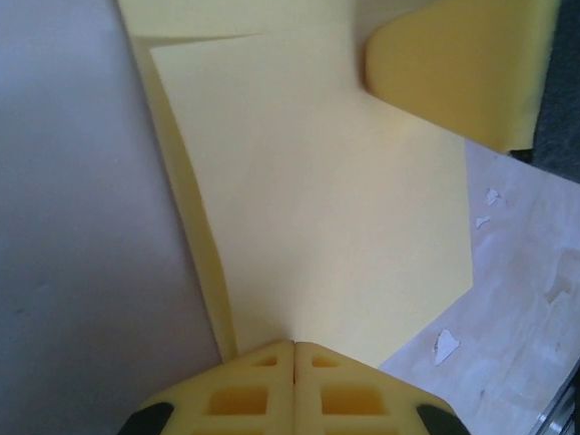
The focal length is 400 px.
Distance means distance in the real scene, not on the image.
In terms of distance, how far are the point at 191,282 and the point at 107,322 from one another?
17 millimetres

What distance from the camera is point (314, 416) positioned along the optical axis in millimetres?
61

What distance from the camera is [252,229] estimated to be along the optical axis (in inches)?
3.34

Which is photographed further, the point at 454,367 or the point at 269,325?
the point at 454,367

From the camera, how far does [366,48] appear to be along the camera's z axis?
0.317ft

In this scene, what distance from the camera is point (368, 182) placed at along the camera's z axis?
104 millimetres

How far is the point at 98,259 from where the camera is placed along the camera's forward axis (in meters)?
0.067

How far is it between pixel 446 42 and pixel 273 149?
1.58 inches

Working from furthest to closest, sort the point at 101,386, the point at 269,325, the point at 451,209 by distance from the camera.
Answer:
1. the point at 451,209
2. the point at 269,325
3. the point at 101,386

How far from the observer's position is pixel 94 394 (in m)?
0.070

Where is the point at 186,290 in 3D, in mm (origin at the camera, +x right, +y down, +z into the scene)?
(-20, 14, 78)

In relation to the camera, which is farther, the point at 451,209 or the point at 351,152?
the point at 451,209

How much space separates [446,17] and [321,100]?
3.0 cm

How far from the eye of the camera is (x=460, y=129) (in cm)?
7.9

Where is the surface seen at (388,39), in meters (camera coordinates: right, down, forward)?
(0.022, -0.039, 0.087)

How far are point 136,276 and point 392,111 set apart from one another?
76 millimetres

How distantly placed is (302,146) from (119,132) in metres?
0.039

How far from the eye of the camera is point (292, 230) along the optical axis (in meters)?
0.091

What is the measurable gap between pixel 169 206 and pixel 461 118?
5.9cm

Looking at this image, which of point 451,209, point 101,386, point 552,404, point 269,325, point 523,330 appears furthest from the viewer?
point 552,404

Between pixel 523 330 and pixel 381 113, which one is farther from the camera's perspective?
pixel 523 330

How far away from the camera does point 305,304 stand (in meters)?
0.097

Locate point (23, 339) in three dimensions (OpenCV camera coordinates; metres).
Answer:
(-0.042, 0.019, 0.062)
